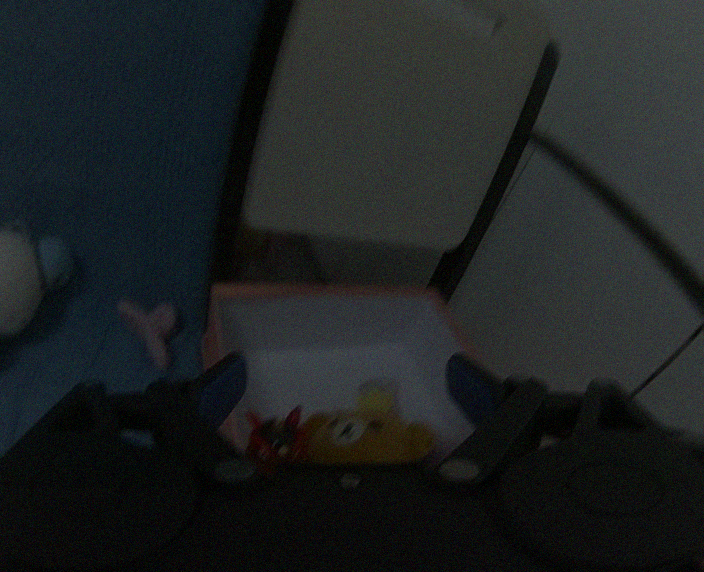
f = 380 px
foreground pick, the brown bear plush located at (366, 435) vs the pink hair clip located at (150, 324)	the brown bear plush
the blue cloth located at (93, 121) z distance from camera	33 cm
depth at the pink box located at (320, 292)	49 cm
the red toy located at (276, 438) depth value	32 cm
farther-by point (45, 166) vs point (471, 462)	27 cm
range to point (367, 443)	35 cm
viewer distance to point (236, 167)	36 cm
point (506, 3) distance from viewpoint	31 cm
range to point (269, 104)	33 cm
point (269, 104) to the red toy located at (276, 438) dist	30 cm
